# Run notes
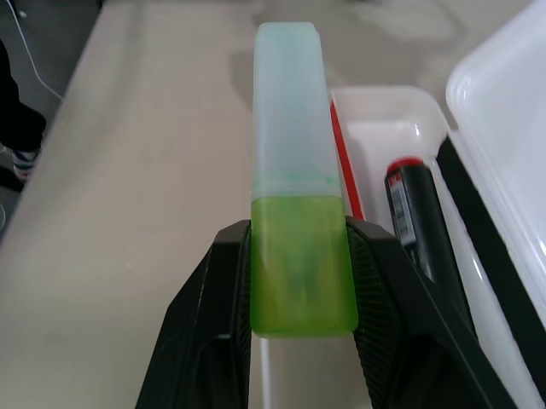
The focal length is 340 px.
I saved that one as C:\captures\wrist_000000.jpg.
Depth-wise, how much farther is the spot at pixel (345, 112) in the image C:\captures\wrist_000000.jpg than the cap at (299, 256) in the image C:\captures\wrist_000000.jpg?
about 10.2 centimeters
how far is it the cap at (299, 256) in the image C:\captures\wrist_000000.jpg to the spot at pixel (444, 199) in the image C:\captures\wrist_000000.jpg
about 11.3 centimeters
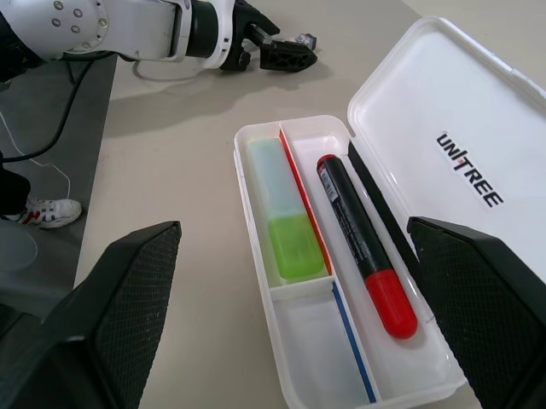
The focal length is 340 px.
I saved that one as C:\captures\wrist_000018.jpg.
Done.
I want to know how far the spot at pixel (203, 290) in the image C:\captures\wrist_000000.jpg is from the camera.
about 6.6 centimeters
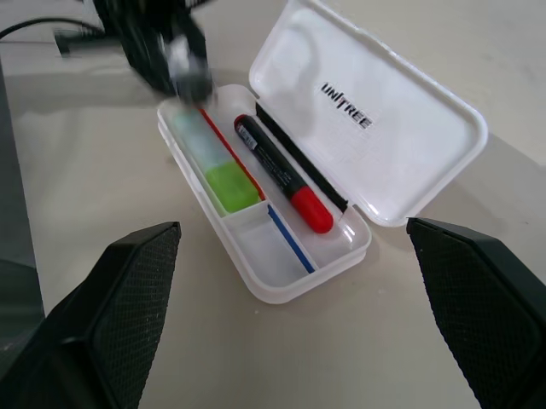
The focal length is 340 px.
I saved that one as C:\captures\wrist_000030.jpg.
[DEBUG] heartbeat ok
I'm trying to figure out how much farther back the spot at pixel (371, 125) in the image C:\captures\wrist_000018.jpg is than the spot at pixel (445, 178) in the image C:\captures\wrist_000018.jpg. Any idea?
about 6.2 centimeters
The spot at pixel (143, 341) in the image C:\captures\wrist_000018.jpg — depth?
about 7.3 centimeters
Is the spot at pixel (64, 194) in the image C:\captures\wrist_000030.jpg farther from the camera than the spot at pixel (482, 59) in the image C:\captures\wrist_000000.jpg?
yes
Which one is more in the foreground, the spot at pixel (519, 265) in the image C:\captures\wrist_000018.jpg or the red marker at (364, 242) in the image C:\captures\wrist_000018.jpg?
the spot at pixel (519, 265) in the image C:\captures\wrist_000018.jpg
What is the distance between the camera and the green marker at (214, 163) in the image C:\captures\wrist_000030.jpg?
about 25.6 centimeters
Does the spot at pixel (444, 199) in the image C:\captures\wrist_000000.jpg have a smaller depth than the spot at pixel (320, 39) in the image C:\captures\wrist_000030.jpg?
yes
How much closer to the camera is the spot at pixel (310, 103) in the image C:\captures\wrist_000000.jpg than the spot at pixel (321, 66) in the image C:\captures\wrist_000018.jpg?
25.9 centimeters
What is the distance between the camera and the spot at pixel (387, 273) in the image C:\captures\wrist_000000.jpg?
about 6.6 centimeters
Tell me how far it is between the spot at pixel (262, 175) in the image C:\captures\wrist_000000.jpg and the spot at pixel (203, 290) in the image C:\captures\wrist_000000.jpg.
about 4.2 centimeters
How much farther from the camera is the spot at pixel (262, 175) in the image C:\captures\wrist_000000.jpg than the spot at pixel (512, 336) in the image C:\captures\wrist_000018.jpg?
3.7 centimeters
